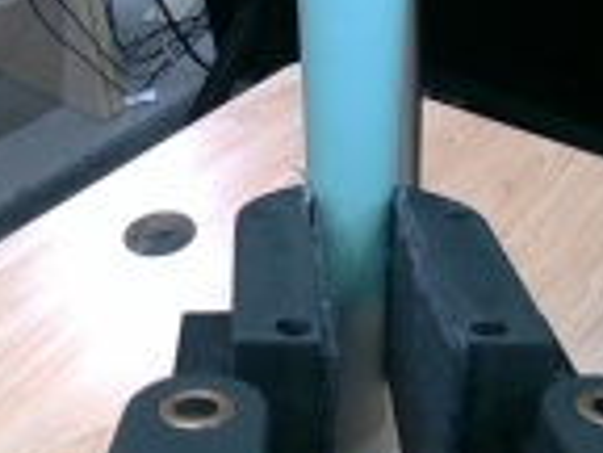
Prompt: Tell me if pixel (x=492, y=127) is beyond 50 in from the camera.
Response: no

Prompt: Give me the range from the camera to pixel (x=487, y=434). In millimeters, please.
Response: 79 mm

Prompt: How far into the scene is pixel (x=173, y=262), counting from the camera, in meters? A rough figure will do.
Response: 0.59 m

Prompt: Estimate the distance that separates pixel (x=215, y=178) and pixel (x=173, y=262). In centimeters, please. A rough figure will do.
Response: 10 cm

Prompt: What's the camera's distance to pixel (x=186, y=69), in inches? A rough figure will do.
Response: 78 in

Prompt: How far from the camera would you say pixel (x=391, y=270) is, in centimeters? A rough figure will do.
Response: 10 cm

